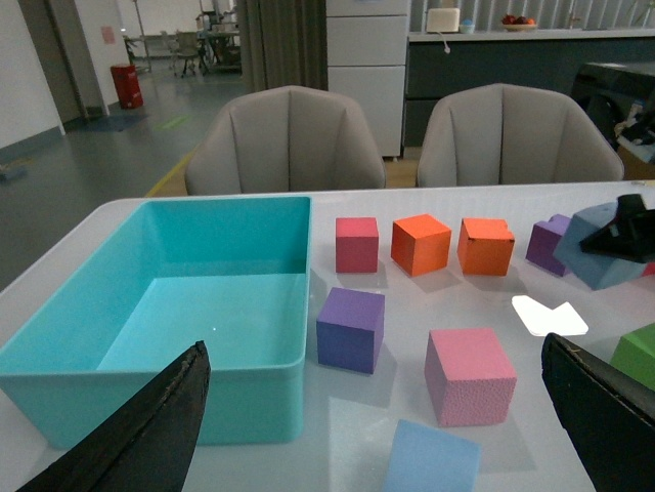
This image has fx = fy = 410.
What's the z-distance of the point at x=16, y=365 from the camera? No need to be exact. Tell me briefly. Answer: Depth: 328 millimetres.
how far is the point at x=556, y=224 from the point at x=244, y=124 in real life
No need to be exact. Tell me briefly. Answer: Roughly 750 millimetres in a straight line.
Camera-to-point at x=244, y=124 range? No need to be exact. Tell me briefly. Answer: Roughly 1019 millimetres from the viewpoint.
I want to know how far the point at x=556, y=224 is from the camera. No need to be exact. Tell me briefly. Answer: 565 millimetres from the camera.
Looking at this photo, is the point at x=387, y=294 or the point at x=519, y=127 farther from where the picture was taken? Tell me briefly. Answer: I'd go with the point at x=519, y=127.
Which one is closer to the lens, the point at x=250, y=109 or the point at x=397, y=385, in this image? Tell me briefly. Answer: The point at x=397, y=385, I think.
